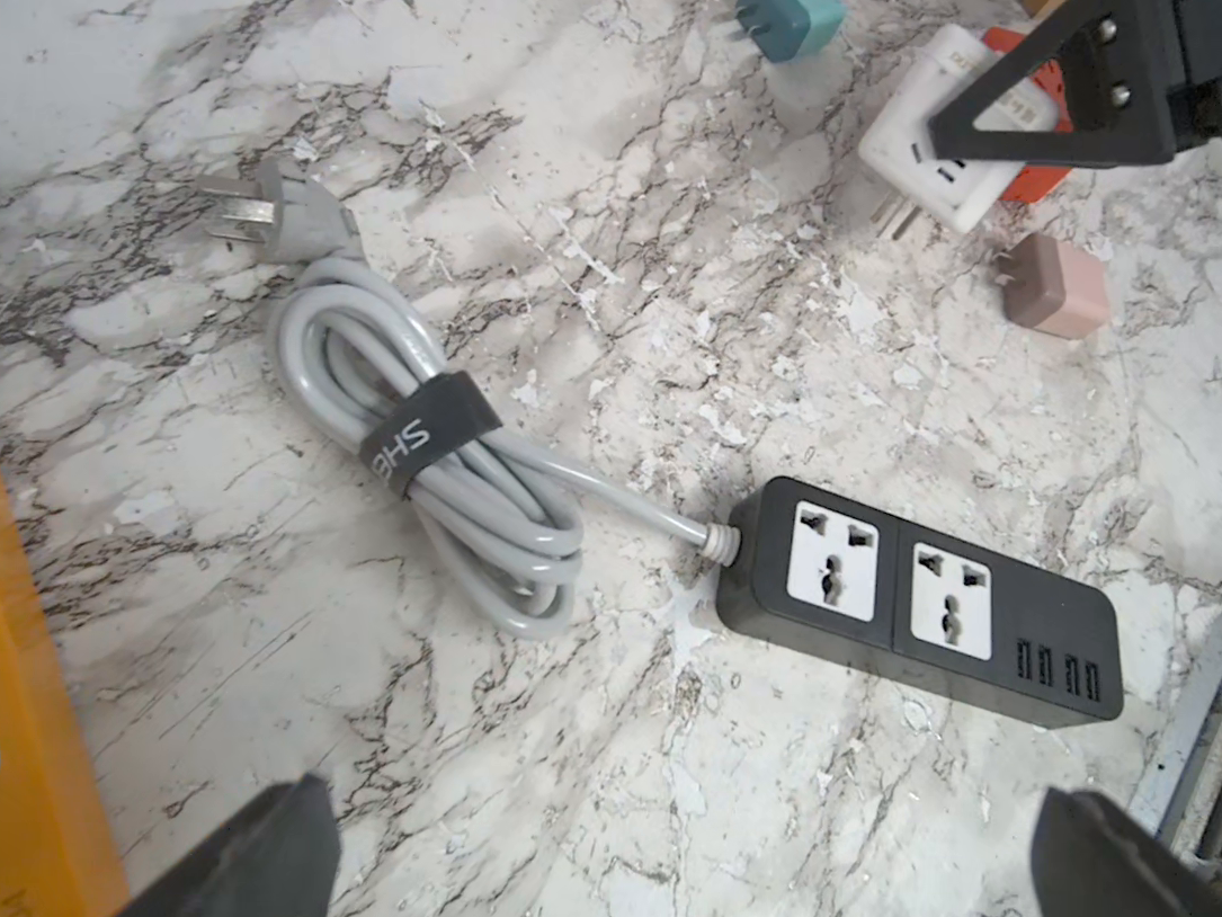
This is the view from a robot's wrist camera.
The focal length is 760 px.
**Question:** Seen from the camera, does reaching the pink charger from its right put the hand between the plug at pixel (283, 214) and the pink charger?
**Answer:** No

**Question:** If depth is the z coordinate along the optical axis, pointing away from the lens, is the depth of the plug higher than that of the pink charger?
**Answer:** No

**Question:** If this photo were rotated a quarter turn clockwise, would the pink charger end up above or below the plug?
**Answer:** Below

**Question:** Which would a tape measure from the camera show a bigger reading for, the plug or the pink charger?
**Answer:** The pink charger

